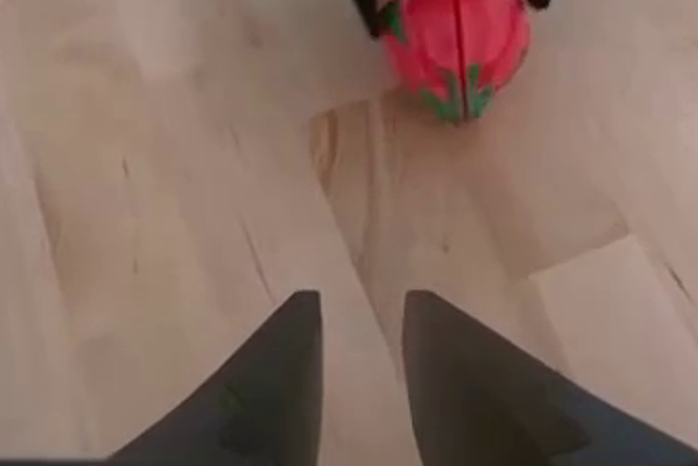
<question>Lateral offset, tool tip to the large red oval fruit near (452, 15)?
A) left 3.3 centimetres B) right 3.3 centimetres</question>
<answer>B)</answer>
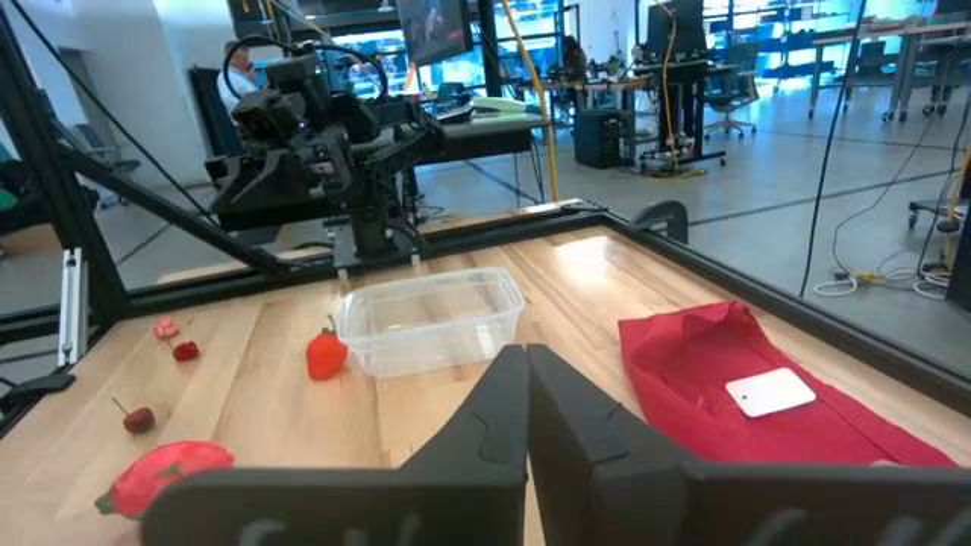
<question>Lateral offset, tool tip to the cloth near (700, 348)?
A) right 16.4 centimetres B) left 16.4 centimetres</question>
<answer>A)</answer>
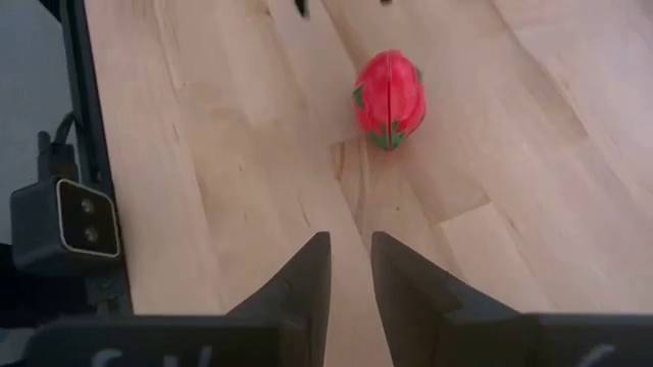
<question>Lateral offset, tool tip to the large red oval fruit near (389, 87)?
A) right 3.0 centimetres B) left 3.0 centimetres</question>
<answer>A)</answer>
